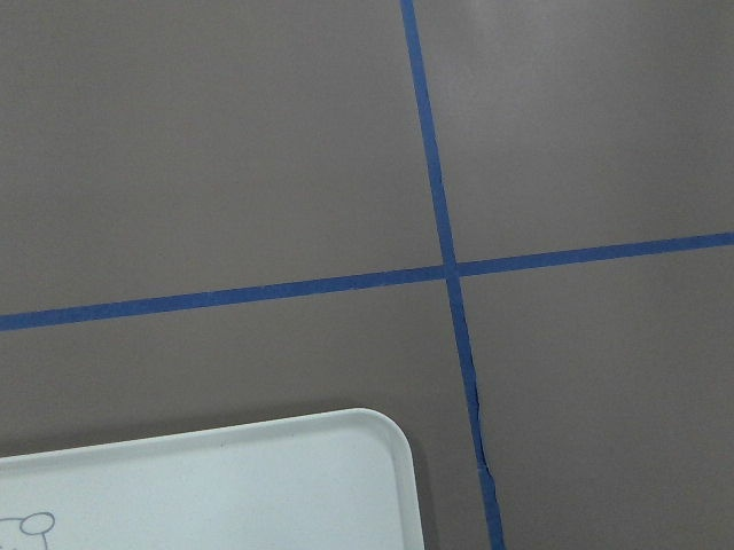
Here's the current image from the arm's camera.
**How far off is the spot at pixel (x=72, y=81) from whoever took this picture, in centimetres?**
36.8 cm

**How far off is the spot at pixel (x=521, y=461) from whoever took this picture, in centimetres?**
36.3 cm

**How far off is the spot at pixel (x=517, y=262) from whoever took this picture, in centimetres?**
38.8 cm

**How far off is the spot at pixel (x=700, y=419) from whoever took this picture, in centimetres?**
38.5 cm

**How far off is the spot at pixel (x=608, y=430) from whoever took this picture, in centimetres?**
37.5 cm

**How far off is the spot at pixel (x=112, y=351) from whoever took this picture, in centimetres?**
34.0 cm

